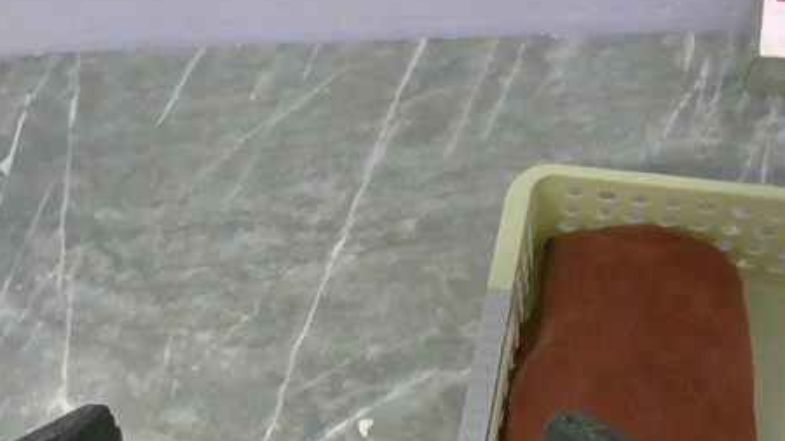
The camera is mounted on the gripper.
Compared with the left side of the image, does the right side show less or more of the rust-brown towel near (x=635, y=340)?
a: less b: more
=> b
To make the centring error on the rust-brown towel near (x=635, y=340) worse, should the camera be rotated left or right?
a: left b: right
=> a
